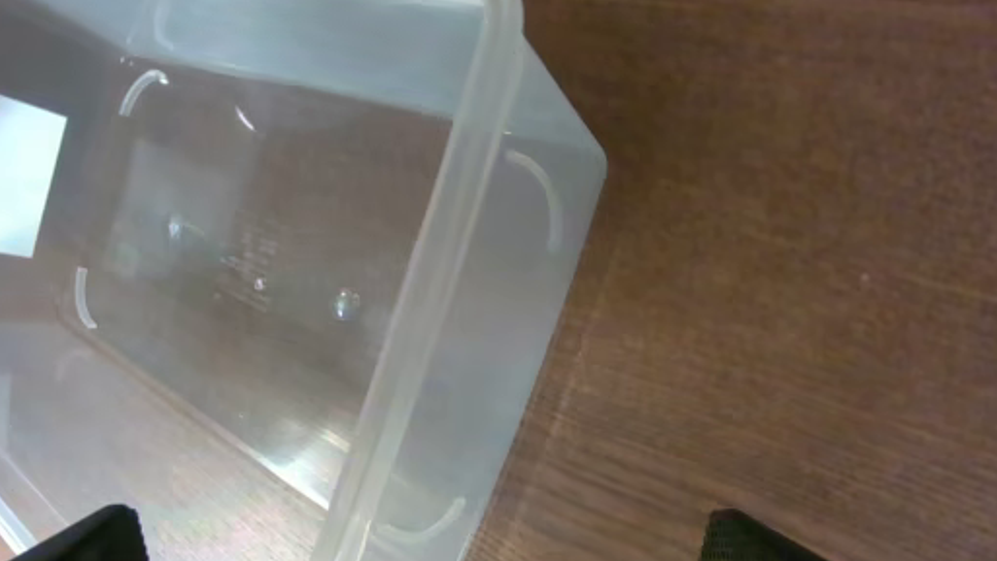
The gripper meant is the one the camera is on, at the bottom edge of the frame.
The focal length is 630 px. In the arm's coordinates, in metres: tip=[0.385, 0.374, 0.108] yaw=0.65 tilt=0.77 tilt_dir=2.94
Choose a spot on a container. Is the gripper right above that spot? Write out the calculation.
Container: pixel (234, 173)
Spot straight below the gripper: (624, 462)
Error right in the picture: about -0.179 m
Error up in the picture: about 0.125 m
Picture right, in the arm's axes = (cos(yaw), sin(yaw)) = (cos(0.65), sin(0.65)) = (0.796, 0.605)
Picture up, in the arm's axes = (-sin(yaw), cos(yaw)) = (-0.605, 0.796)
Move = error right * picture right + error up * picture up = -0.179 * (0.796, 0.605) + 0.125 * (-0.605, 0.796) = (-0.218, -0.009) m
Goal = tip + move = (0.385, 0.374) + (-0.218, -0.009) = (0.167, 0.365) m
Distance to move = sqrt((-0.218)^2 + (-0.009)^2) = 0.218 m
Lined up (within 0.02 m)? 0.218 >= 0.02, so no
